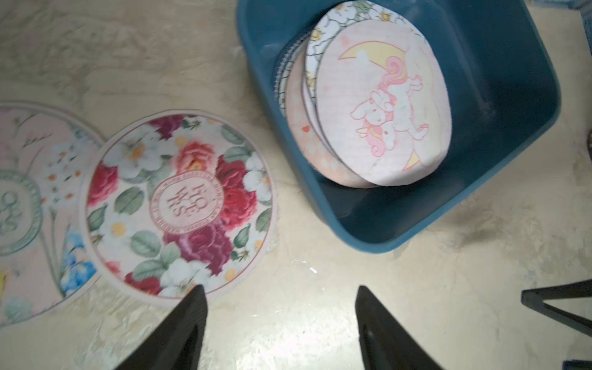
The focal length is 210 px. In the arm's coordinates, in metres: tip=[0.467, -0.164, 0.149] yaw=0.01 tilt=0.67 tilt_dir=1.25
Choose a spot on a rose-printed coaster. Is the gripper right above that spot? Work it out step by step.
Rose-printed coaster: at (179, 204)
Spot straight below the gripper: (261, 252)
Error right in the picture ≈ -0.080 m
Error up in the picture ≈ 0.045 m
Picture right, in the arm's axes = (cos(yaw), sin(yaw)) = (cos(0.01), sin(0.01)) = (1.000, 0.010)
Picture up, in the arm's axes = (-sin(yaw), cos(yaw)) = (-0.010, 1.000)
Move = error right × picture right + error up × picture up = -0.080 × (1.000, 0.010) + 0.045 × (-0.010, 1.000) = (-0.080, 0.044) m
Goal = tip + move = (0.467, -0.164) + (-0.080, 0.044) = (0.387, -0.120) m
Length of the move = √((-0.080)² + 0.044²) = 0.091 m
Lined up (within 0.02 m)? 0.091 ≥ 0.02, so no
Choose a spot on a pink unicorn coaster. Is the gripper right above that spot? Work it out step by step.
Pink unicorn coaster: at (381, 106)
Spot straight below the gripper: (261, 252)
Error right in the picture ≈ 0.120 m
Error up in the picture ≈ 0.142 m
Picture right, in the arm's axes = (cos(yaw), sin(yaw)) = (cos(0.01), sin(0.01)) = (1.000, 0.010)
Picture up, in the arm's axes = (-sin(yaw), cos(yaw)) = (-0.010, 1.000)
Move = error right × picture right + error up × picture up = 0.120 × (1.000, 0.010) + 0.142 × (-0.010, 1.000) = (0.119, 0.143) m
Goal = tip + move = (0.467, -0.164) + (0.119, 0.143) = (0.586, -0.021) m
Length of the move = √(0.119² + 0.143²) = 0.186 m
Lined up (within 0.02 m)? 0.186 ≥ 0.02, so no
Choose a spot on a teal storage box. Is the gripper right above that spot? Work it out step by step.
Teal storage box: at (512, 63)
Spot straight below the gripper: (261, 252)
Error right in the picture ≈ 0.325 m
Error up in the picture ≈ 0.220 m
Picture right, in the arm's axes = (cos(yaw), sin(yaw)) = (cos(0.01), sin(0.01)) = (1.000, 0.010)
Picture up, in the arm's axes = (-sin(yaw), cos(yaw)) = (-0.010, 1.000)
Move = error right × picture right + error up × picture up = 0.325 × (1.000, 0.010) + 0.220 × (-0.010, 1.000) = (0.323, 0.223) m
Goal = tip + move = (0.467, -0.164) + (0.323, 0.223) = (0.790, 0.059) m
Length of the move = √(0.323² + 0.223²) = 0.393 m
Lined up (within 0.02 m)? 0.393 ≥ 0.02, so no
